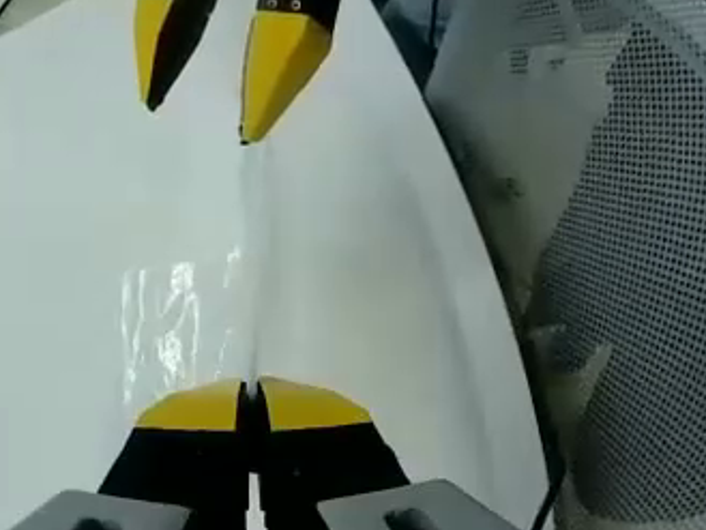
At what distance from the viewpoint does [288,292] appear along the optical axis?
0.29 meters

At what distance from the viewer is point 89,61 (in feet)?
1.55

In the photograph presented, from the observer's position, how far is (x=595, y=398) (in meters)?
0.21

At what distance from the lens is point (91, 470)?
0.805ft

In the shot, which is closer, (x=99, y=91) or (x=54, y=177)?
(x=54, y=177)

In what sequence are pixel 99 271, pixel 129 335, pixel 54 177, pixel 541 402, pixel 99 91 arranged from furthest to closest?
pixel 99 91, pixel 54 177, pixel 99 271, pixel 129 335, pixel 541 402

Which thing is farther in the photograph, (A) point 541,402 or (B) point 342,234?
(B) point 342,234

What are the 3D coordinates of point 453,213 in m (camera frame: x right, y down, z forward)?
(0.067, -0.031, 0.293)

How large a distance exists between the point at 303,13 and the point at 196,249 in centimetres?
21.8

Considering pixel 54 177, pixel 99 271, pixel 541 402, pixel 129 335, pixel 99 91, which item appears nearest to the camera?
pixel 541 402

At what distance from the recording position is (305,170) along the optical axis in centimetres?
32.9

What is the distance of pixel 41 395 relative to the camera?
10.76 inches

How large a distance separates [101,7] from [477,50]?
0.61 meters

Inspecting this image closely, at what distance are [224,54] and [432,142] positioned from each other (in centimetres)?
24.5

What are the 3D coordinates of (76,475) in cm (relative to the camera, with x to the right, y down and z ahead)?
(-17.2, 15.5, 24.4)

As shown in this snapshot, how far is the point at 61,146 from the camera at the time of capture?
0.40 m

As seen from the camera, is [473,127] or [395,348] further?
[473,127]

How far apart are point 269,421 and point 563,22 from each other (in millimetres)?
241

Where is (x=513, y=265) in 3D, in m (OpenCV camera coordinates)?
(0.103, 0.004, 0.279)

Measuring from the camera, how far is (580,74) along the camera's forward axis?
0.21m

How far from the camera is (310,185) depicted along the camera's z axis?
1.057 ft

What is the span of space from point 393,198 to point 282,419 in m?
0.23

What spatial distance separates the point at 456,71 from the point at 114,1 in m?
0.58
